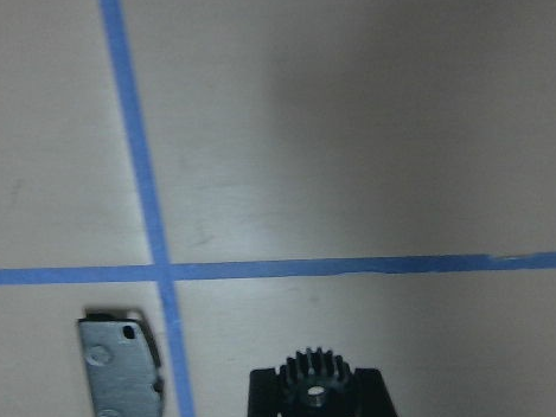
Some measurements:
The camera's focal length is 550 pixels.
> So how far away from us is the spot at column 334, row 46 in this picture?
0.258m.
> Estimate the camera's range to the spot at column 423, row 383.
0.324m.
> Camera-to-spot at column 145, row 185 range?
0.285m.
